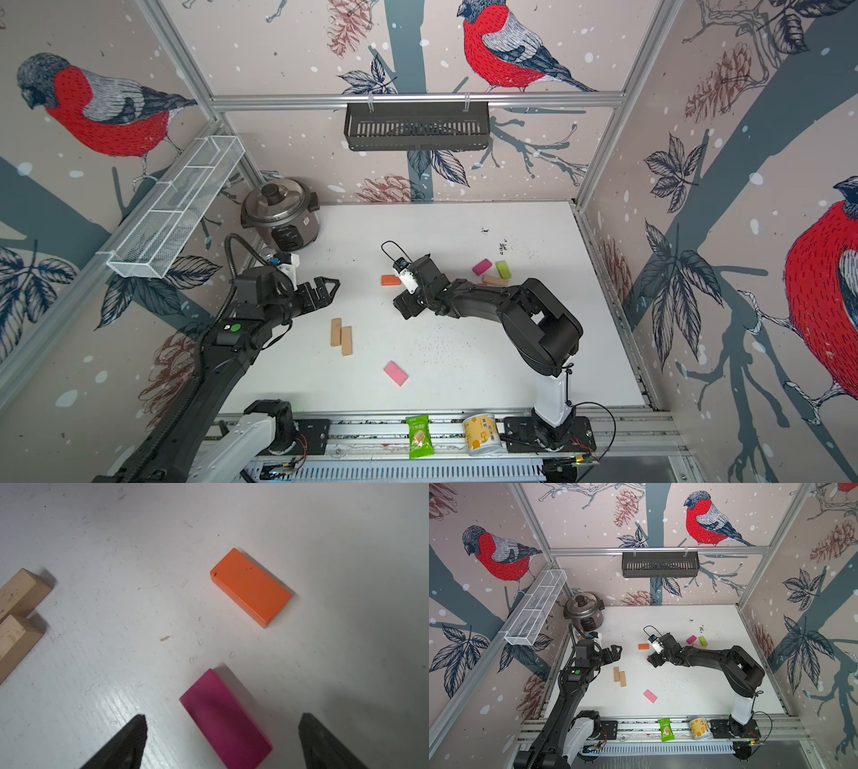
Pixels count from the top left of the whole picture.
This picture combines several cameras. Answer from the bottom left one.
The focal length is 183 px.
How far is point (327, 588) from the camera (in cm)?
15.0
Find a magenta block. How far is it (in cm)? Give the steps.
Position in the image: (225, 725)
Endpoints: (207, 740), (245, 710)
Apparent span = sqrt((245 - 207)**2 + (740 - 710)**2) = 48 px
Physical span ~ 3.0 cm
Depth = focal length * physical span / apparent span = 183 * 3.0 / 48 = 11.4 cm
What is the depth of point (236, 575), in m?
0.143
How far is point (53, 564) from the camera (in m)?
0.181
